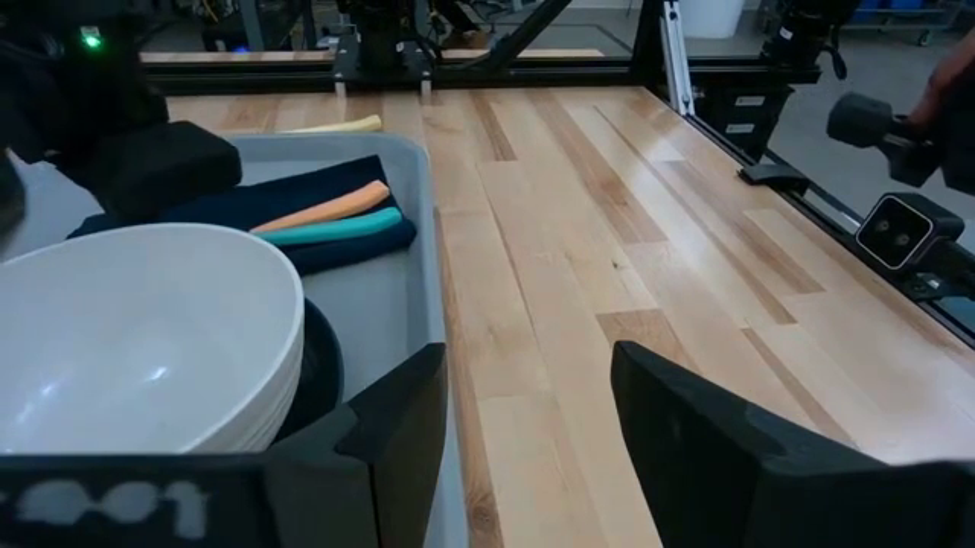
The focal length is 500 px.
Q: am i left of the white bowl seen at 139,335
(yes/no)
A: No
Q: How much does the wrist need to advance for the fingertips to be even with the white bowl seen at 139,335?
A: 4.7 inches in the pointing direction.
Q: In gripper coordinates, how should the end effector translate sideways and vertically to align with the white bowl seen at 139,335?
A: Shift 7.2 inches to the left and 2.1 inches down.
